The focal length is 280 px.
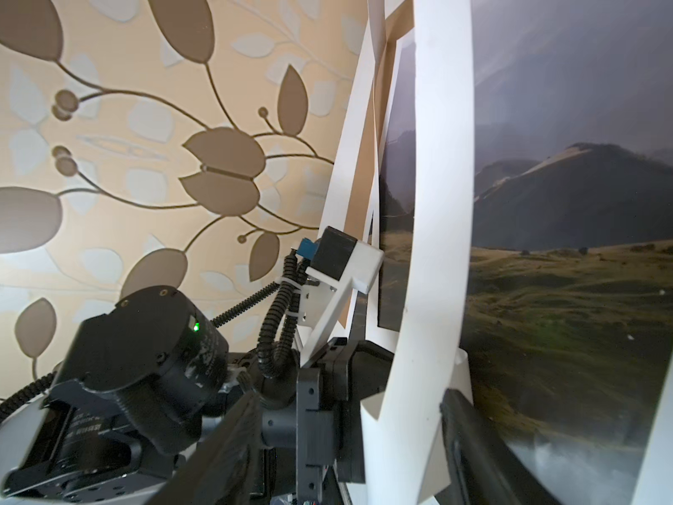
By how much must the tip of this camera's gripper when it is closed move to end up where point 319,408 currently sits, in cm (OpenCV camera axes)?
(-1.3, 3.2, 6.3)

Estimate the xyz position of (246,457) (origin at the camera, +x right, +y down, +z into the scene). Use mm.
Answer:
(-27, 58, 88)

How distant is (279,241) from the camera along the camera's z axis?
2.049 feet

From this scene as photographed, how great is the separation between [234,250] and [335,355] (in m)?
0.470

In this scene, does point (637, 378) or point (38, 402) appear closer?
point (637, 378)

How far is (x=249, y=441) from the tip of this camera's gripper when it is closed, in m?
0.032

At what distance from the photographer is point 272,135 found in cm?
54.4

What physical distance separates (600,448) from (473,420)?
10.6cm

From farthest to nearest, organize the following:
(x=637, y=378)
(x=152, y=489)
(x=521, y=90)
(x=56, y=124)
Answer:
1. (x=56, y=124)
2. (x=152, y=489)
3. (x=521, y=90)
4. (x=637, y=378)

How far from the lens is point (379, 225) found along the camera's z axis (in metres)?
0.335

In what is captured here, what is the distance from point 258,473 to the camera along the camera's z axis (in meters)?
0.358

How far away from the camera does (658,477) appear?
0.359ft

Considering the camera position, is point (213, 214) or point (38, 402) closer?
point (38, 402)

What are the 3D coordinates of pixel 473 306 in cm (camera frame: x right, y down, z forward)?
(10.0, 3.6, 20.0)

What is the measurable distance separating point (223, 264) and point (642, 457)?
612 millimetres

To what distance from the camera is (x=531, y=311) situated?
0.533 ft

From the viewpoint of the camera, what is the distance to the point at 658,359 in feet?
0.369

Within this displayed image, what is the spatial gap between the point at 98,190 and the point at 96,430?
17.28 inches

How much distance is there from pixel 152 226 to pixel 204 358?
0.464m

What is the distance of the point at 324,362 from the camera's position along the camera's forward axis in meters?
0.172

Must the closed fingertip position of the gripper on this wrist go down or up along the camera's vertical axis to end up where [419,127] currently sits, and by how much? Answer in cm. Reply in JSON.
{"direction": "up", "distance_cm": 8.8}

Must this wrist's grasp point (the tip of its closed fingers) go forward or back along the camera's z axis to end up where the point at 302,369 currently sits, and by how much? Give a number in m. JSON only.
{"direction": "forward", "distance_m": 0.068}

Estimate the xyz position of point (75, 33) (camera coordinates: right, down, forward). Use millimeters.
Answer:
(-371, -292, 417)

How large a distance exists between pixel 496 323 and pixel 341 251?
0.112 meters

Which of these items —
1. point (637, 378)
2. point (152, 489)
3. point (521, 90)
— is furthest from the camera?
point (152, 489)

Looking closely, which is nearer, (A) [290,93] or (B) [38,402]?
(B) [38,402]

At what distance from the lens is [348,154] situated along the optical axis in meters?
0.461
